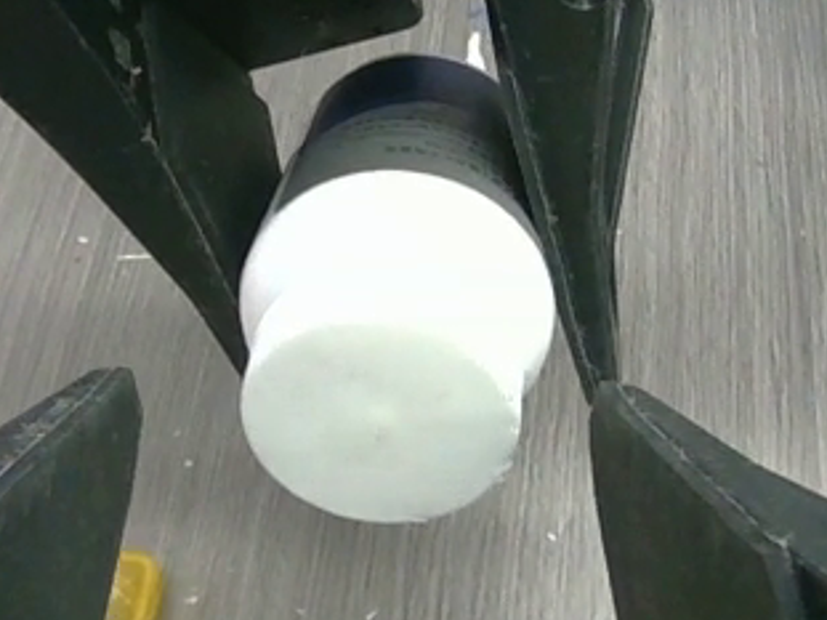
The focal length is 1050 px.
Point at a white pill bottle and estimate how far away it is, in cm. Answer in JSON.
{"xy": [394, 288], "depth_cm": 13.9}
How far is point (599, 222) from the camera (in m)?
0.16
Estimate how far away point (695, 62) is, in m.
0.40
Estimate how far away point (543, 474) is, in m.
0.33
